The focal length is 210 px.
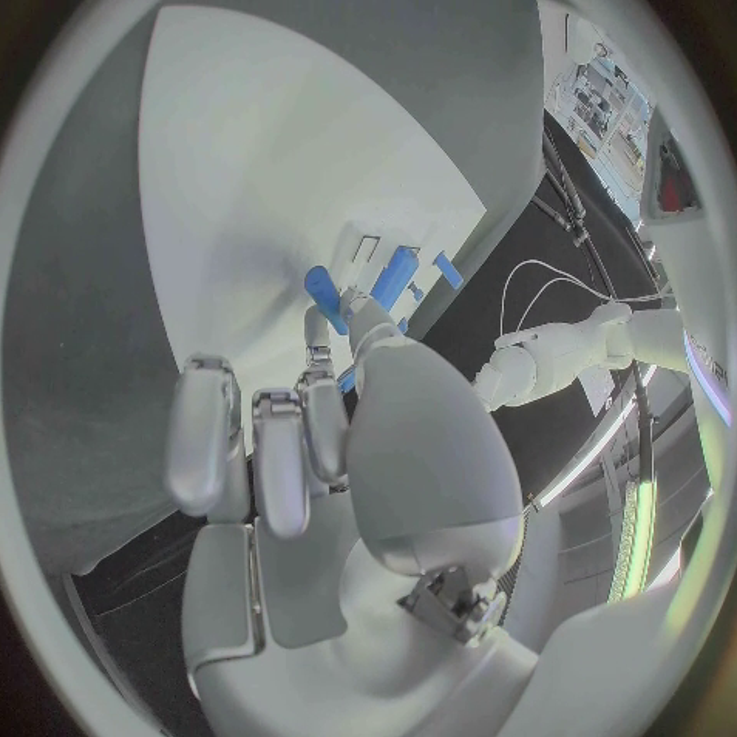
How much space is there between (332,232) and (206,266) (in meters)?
0.07

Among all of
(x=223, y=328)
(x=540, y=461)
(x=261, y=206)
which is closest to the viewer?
(x=261, y=206)

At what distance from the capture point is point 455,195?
173 millimetres

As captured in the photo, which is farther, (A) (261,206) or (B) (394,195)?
(B) (394,195)

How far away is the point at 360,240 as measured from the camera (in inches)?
5.33

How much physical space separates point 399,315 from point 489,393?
179 millimetres

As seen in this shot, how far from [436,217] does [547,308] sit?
0.68 meters

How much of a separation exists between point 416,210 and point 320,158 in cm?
10.5

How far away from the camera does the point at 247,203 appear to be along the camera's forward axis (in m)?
0.07

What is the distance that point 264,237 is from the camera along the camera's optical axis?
0.278 ft

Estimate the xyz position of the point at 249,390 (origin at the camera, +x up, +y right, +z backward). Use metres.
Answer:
(-0.016, -0.107, -0.170)

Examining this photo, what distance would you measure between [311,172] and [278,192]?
17 millimetres

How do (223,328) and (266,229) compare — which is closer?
(266,229)

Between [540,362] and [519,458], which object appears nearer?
[540,362]

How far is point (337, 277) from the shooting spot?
0.15 metres

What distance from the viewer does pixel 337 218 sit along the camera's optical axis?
108mm

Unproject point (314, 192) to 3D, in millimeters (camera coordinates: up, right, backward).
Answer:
(68, -26, -85)

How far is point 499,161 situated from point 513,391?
273 millimetres

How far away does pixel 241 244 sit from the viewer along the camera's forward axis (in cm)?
7.8

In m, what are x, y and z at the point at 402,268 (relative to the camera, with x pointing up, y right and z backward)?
(0.062, 0.026, -0.152)

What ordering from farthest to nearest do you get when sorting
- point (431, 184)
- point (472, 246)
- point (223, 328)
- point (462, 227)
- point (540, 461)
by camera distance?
point (540, 461)
point (472, 246)
point (462, 227)
point (431, 184)
point (223, 328)

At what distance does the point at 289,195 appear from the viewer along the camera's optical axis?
78mm

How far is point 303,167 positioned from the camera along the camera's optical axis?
0.236 feet
